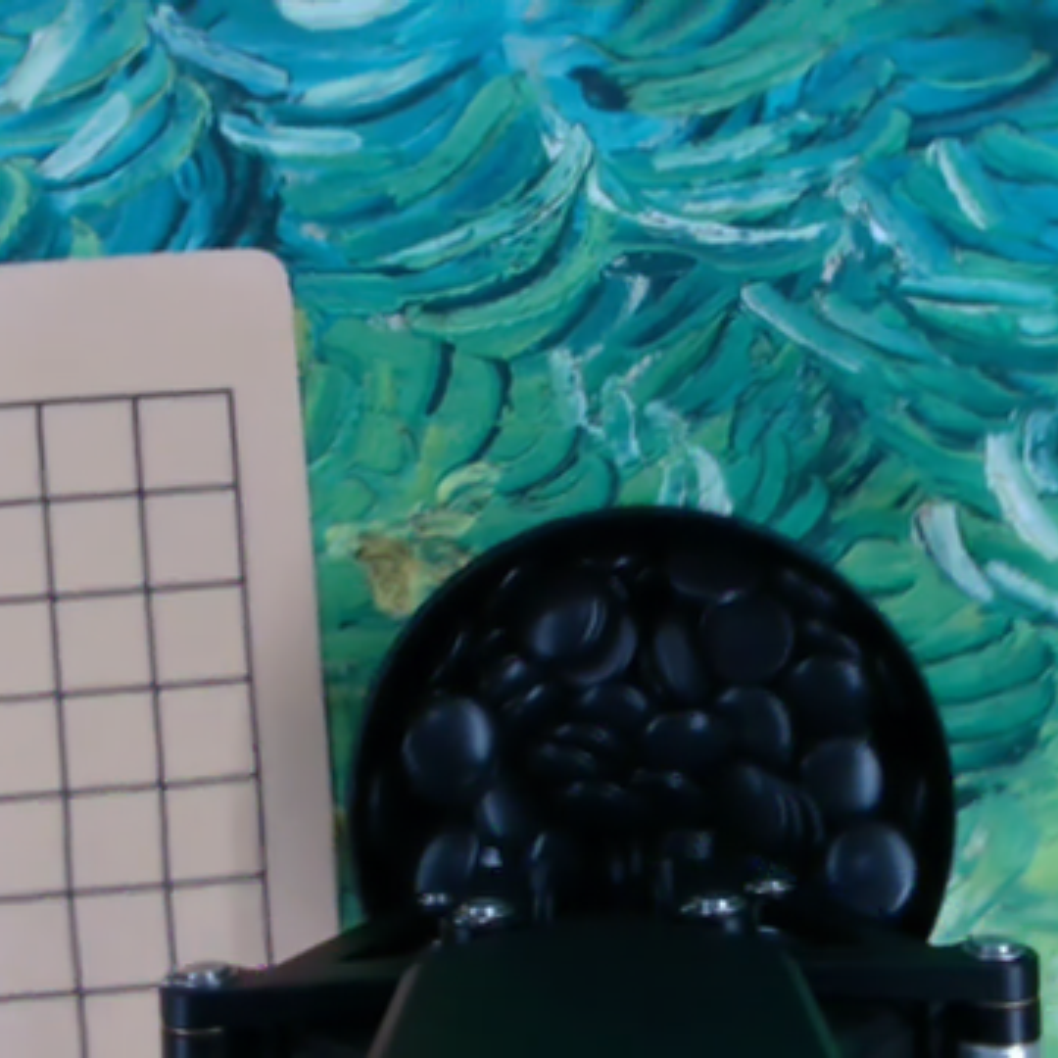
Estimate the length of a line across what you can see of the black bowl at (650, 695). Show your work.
True size ≈ 12.3 cm
Edge pixels: (372, 707), (938, 728)
Size in the image = √((938 - 372)² + (728 - 707)²) = 566 px
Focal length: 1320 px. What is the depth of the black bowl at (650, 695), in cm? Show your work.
Depth = focal length · true size / size in the image = 1320 · 12.3 / 566 = 28.7 cm
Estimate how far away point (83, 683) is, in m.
0.32
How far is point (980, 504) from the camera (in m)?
0.33
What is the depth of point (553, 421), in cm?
33.1
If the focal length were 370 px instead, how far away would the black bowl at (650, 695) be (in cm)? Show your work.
Depth = focal length · true size / size in the image = 370 · 12.3 / 566 = 8.0 cm
